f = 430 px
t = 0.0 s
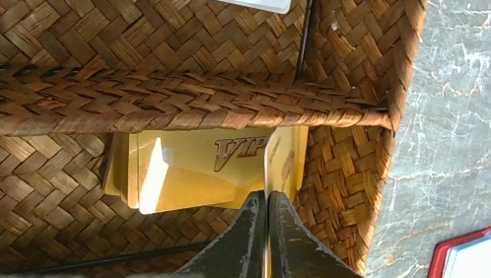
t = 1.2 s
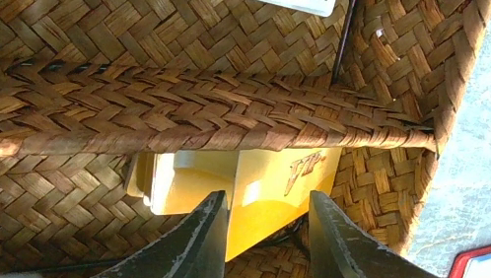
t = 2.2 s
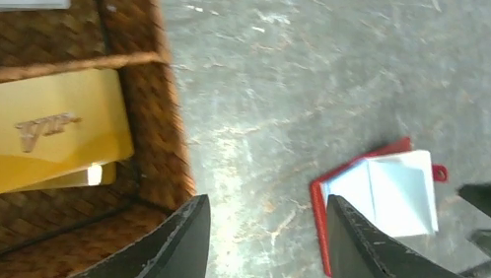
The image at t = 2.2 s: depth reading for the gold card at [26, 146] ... 23.1cm
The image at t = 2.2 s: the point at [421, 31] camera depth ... 51.7cm
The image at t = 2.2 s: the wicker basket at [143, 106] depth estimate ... 25.9cm
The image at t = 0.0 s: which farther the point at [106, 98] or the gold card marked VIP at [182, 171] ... the gold card marked VIP at [182, 171]
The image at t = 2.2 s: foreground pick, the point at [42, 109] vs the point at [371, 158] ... the point at [42, 109]
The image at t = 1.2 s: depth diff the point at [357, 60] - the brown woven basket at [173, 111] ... 6.9cm
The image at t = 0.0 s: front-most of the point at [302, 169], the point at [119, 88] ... the point at [119, 88]
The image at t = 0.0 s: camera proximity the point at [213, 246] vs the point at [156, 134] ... the point at [213, 246]
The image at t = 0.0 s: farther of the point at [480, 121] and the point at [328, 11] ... the point at [480, 121]
